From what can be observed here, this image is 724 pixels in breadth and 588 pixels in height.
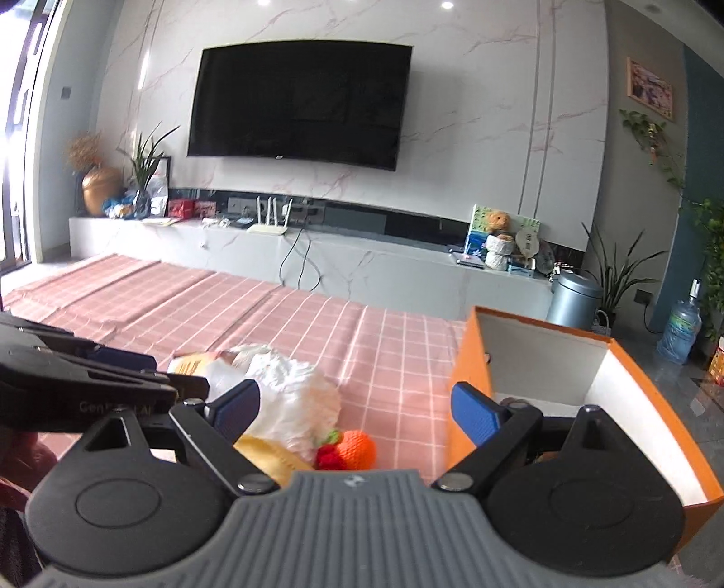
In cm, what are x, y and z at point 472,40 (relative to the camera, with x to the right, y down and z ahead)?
(61.9, -142.6, 133.1)

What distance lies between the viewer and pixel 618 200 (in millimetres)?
1514

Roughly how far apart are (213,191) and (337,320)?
1.66m

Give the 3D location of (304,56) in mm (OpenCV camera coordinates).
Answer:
(-270, -1284, 1397)

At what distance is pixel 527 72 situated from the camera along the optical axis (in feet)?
4.41

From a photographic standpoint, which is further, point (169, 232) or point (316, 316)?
point (169, 232)

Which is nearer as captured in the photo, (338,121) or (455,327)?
(455,327)

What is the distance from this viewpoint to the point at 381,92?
143.1 cm

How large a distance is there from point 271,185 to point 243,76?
2.196ft

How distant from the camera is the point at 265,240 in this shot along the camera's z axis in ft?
5.32

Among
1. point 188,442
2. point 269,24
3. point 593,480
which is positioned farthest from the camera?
point 269,24

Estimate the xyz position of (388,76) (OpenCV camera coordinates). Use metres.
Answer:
(0.152, -1.127, 1.393)

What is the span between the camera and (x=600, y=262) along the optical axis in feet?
5.35

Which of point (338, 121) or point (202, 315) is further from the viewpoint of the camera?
point (338, 121)

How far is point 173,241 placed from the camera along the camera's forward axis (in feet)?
5.54

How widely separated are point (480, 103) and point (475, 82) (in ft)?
0.41

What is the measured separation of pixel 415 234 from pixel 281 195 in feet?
2.52

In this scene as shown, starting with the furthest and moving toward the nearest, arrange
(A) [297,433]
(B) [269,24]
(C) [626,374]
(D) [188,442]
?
(B) [269,24], (C) [626,374], (A) [297,433], (D) [188,442]

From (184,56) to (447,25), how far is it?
63.08 inches

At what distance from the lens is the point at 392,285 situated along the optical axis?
5.324 ft

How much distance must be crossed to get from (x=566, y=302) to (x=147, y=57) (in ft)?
9.69

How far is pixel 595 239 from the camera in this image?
63.53 inches

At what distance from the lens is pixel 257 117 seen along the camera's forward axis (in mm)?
1551
